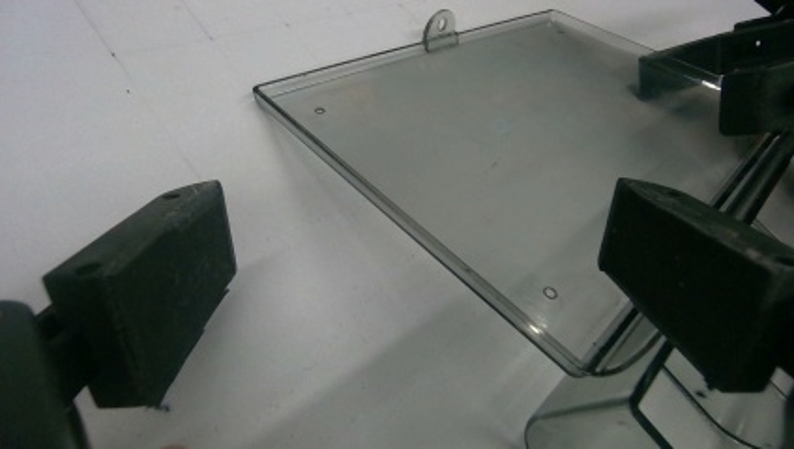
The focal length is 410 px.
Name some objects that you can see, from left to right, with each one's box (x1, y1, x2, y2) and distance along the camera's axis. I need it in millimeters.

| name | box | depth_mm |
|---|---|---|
| black plastic part | [43, 181, 236, 408] | 63 |
| clear plastic tray | [255, 11, 749, 376] | 161 |
| black plastic part | [599, 180, 794, 391] | 63 |

